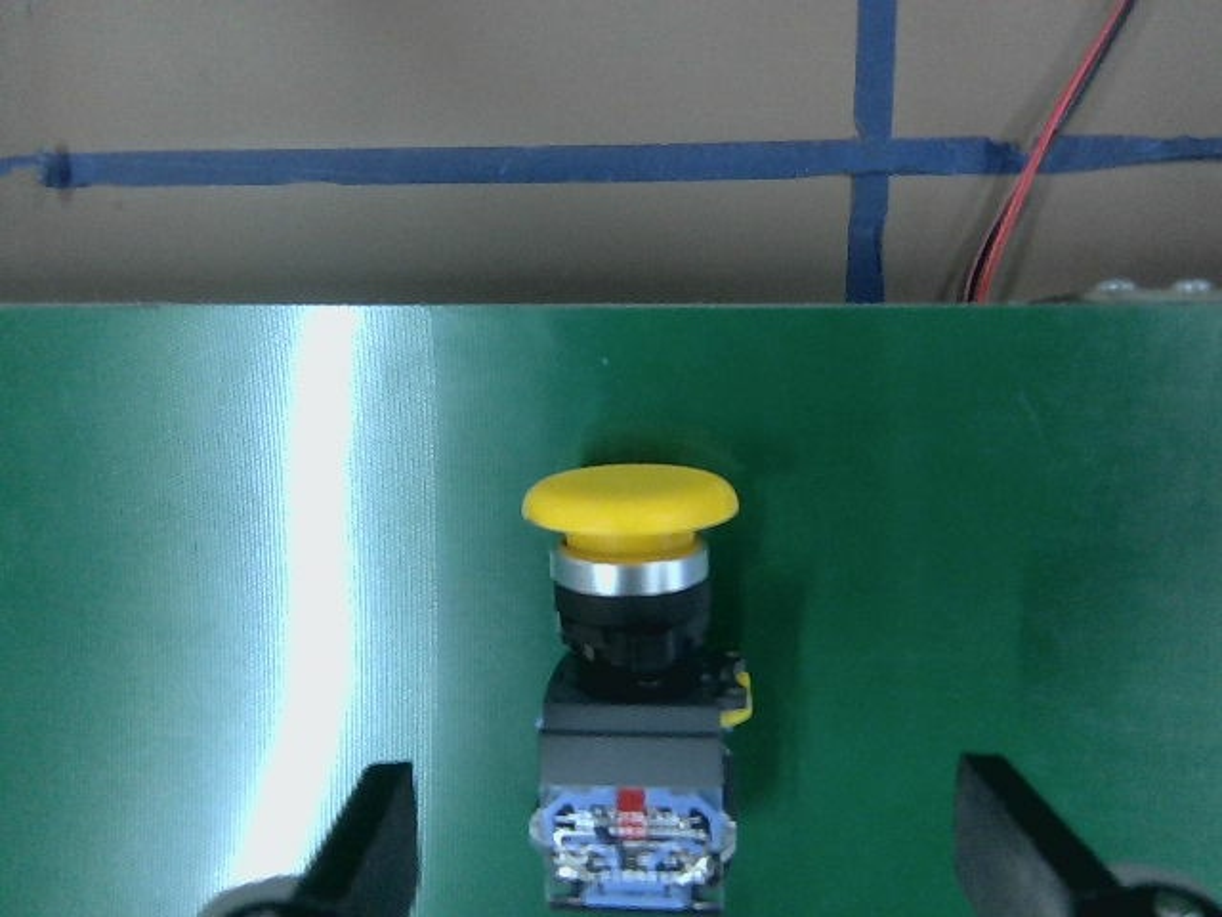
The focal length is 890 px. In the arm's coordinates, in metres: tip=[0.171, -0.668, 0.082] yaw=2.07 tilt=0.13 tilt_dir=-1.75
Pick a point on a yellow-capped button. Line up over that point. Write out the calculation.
Yellow-capped button: at (621, 514)
Spot straight below the gripper: (680, 775)
Gap right in the picture ≈ -0.010 m
Gap up in the picture ≈ 0.047 m
Picture right, in the arm's axes = (cos(yaw), sin(yaw)) = (cos(2.07), sin(2.07)) = (-0.479, 0.878)
Picture up, in the arm's axes = (-sin(yaw), cos(yaw)) = (-0.878, -0.479)
Move = gap right · picture right + gap up · picture up = -0.010 · (-0.479, 0.878) + 0.047 · (-0.878, -0.479) = (-0.036, -0.031) m
Target = tip + move = (0.171, -0.668) + (-0.036, -0.031) = (0.135, -0.699) m
Distance to move = √((-0.036)² + (-0.031)²) = 0.048 m
Lined up before moving (within 0.02 m)? 0.048 ≥ 0.02, so no
